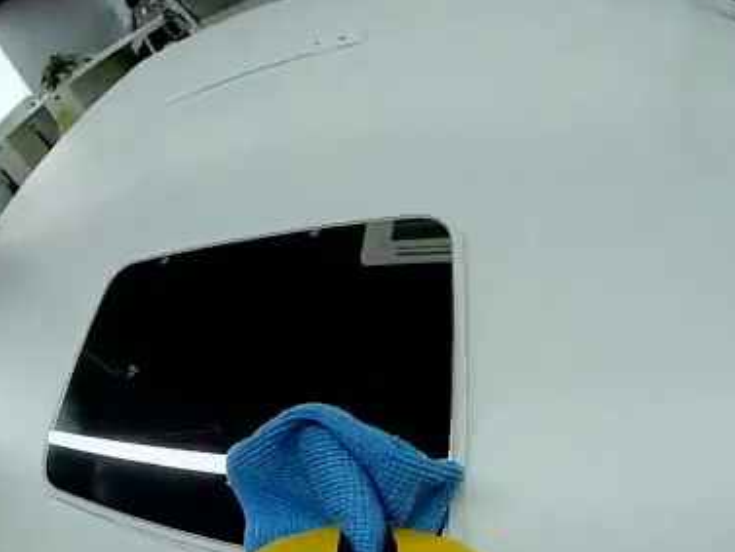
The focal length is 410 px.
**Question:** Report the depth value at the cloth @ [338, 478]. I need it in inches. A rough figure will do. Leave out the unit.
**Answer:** 4

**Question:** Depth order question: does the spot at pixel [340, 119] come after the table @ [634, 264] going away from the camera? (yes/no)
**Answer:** Yes.

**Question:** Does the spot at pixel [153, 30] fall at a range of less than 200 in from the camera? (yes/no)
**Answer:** Yes.

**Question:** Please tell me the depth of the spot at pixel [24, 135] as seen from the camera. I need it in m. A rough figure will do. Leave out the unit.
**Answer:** 3.45

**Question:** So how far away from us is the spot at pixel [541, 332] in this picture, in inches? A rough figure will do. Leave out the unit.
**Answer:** 6

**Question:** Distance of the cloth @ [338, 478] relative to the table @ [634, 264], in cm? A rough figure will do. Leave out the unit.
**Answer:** 16

